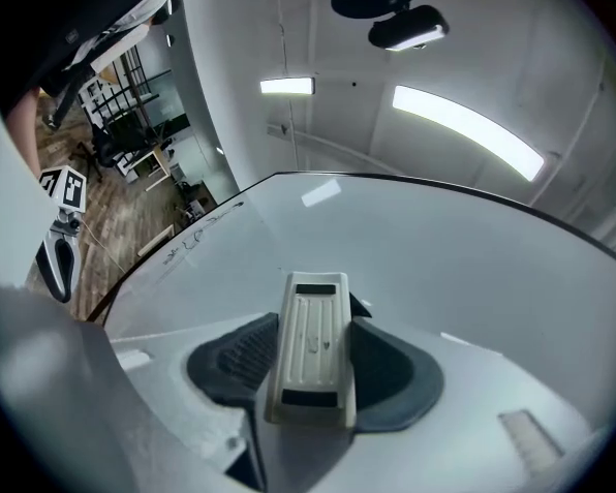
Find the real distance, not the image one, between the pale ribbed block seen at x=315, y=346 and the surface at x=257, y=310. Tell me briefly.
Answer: Around 10.5 centimetres, point to point.
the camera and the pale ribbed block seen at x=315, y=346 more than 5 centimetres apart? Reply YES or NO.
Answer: YES
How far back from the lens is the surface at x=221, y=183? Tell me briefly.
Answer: It's 492.4 centimetres away.
